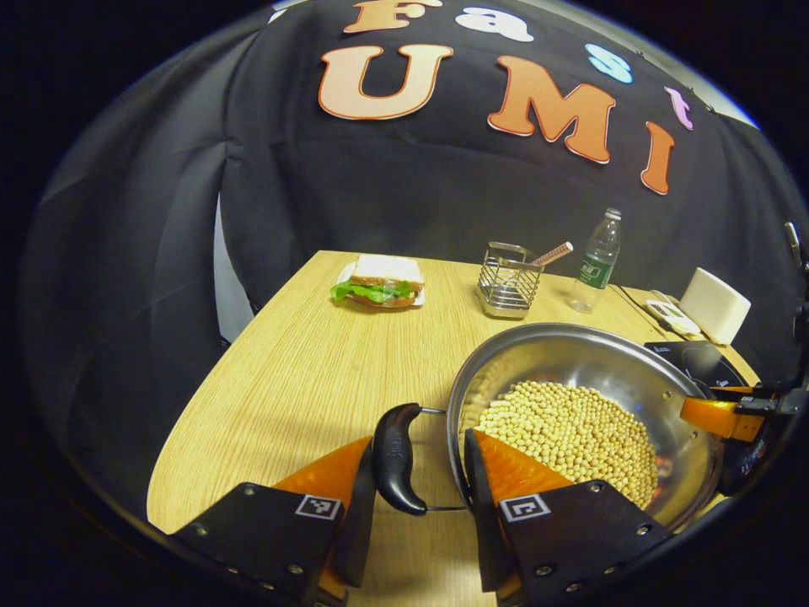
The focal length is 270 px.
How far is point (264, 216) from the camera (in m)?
0.607
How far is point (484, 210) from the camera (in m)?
0.616
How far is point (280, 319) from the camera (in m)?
0.323
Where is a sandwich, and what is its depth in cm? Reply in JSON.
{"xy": [383, 285], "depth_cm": 37.0}
